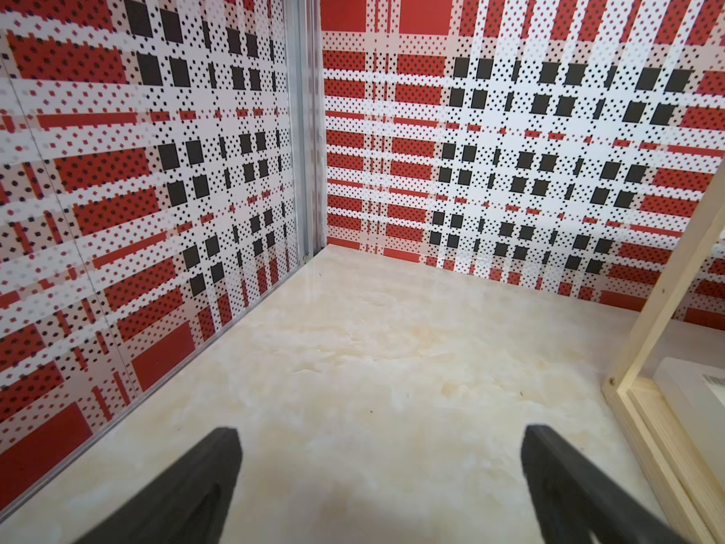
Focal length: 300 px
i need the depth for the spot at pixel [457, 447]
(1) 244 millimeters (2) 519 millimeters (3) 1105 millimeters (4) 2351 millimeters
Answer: (1)
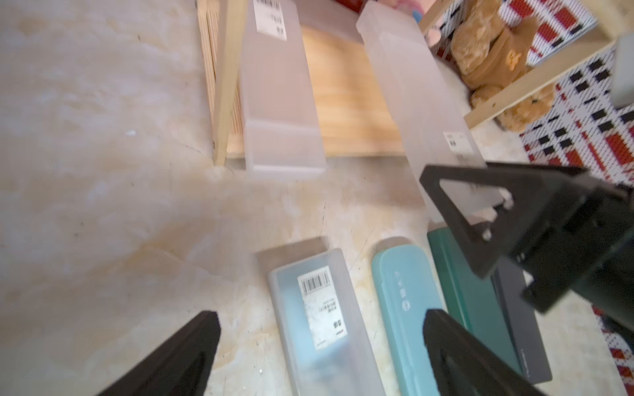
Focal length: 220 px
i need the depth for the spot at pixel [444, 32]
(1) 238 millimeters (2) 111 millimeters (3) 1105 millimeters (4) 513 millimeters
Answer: (4)
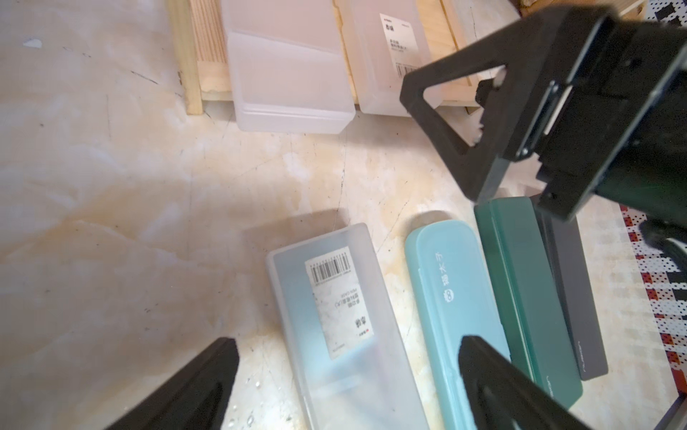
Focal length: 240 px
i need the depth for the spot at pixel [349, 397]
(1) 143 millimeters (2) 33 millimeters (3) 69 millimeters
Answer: (1)
